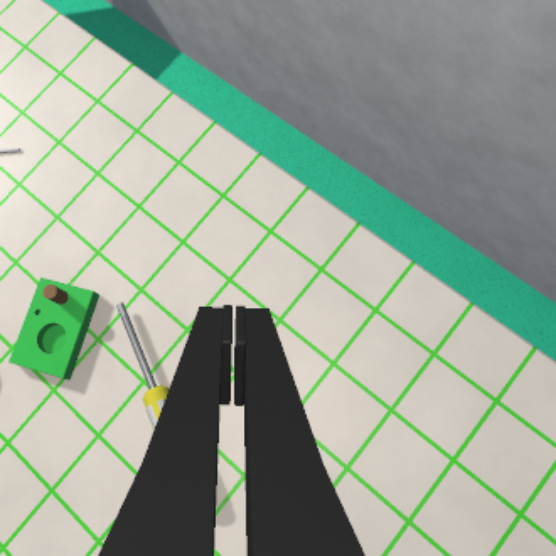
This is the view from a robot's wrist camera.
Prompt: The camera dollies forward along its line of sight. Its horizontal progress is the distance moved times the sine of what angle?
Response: 15°

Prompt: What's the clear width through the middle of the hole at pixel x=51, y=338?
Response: 1 inch

